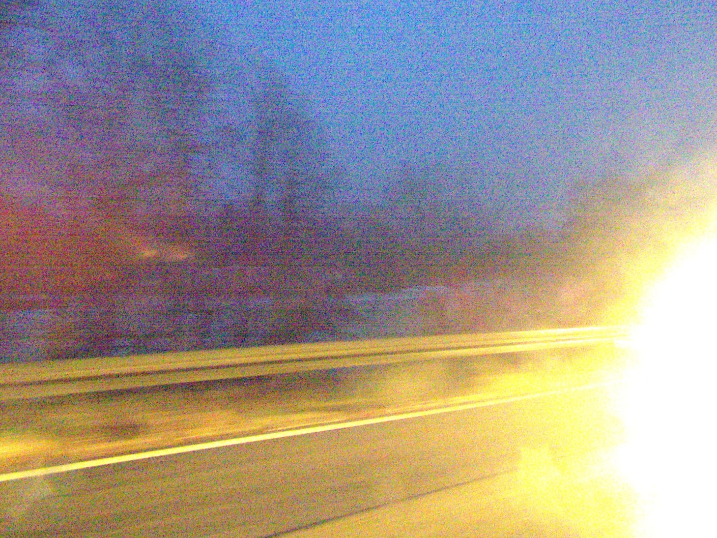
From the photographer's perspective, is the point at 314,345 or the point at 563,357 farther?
the point at 563,357

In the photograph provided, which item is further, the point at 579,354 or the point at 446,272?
the point at 446,272

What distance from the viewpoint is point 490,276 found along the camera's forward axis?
4848 cm

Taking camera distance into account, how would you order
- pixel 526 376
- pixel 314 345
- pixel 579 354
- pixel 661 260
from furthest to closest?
pixel 661 260 > pixel 579 354 > pixel 526 376 > pixel 314 345

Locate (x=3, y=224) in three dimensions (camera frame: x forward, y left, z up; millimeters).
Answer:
(18727, 13311, 1590)

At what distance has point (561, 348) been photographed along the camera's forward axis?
9.42m

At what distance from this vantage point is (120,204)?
2383cm

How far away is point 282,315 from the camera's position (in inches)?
1370

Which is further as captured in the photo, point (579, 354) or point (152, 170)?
point (152, 170)

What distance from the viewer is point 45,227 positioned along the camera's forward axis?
19.9 m

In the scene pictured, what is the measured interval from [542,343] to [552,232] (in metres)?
15.0

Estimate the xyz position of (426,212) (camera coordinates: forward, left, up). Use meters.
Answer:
(32.11, -4.60, 3.63)

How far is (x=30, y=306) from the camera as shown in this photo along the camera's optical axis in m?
20.2

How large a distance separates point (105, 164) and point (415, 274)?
19.0 m

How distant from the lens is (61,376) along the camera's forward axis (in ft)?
144

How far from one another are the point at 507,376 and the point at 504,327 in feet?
2.59

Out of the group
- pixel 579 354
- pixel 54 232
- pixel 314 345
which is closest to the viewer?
pixel 314 345

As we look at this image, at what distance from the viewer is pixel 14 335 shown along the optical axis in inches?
750

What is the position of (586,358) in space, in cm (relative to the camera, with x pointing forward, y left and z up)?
(833, -400, -152)

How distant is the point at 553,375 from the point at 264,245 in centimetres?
2444

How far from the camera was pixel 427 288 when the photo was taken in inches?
1286

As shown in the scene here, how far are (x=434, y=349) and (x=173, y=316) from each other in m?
17.9

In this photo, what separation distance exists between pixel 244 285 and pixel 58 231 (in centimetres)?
1024
